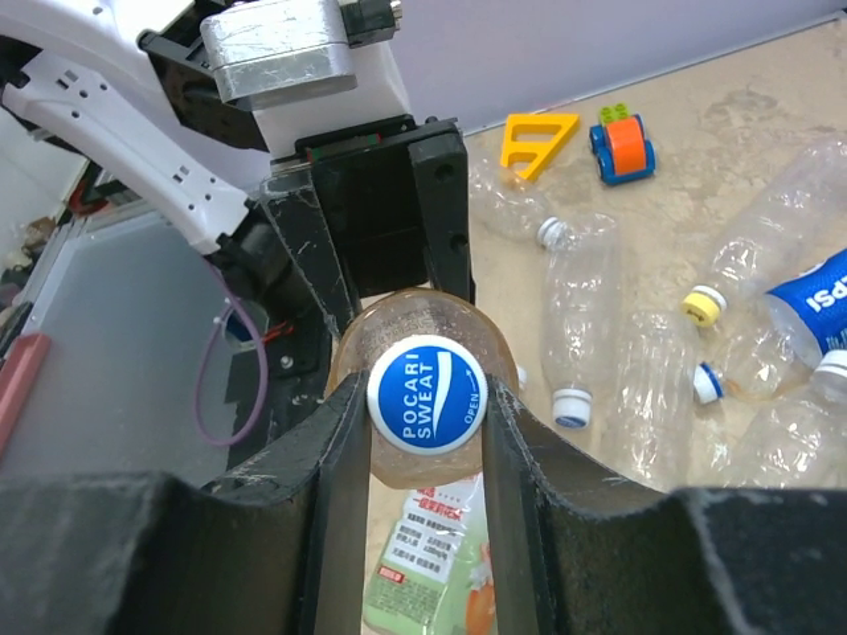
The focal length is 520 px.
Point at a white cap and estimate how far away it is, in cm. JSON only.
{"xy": [707, 384], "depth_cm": 40.8}
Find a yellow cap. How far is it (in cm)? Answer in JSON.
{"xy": [702, 307], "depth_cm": 42.5}
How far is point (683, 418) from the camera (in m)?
0.39
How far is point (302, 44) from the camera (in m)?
0.15
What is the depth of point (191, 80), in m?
0.28
